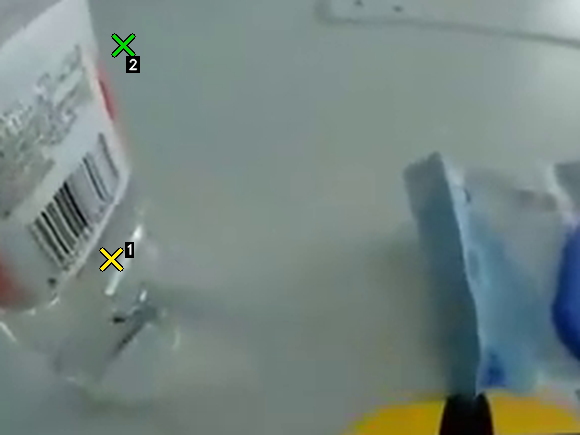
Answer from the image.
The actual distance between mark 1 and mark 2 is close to 28 centimetres.
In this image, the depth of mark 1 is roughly 10 centimetres.
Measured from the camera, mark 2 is 31 centimetres away.
